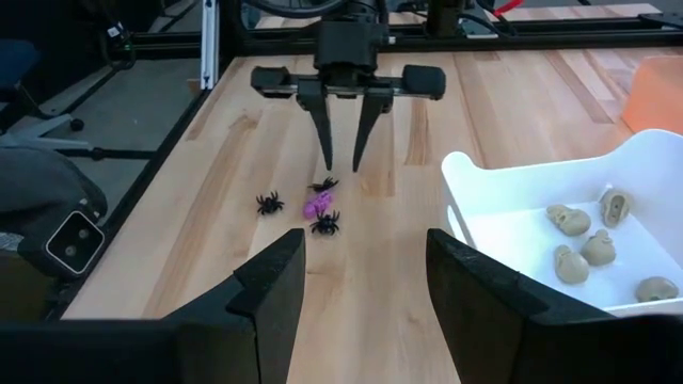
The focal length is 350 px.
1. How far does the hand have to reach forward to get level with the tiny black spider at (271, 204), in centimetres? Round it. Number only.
23
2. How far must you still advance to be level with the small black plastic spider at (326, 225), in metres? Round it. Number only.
0.20
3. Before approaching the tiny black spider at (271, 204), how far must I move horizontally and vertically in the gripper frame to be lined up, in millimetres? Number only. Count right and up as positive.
(-80, -81)
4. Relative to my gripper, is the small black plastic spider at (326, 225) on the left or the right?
left
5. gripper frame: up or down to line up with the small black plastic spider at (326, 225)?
down
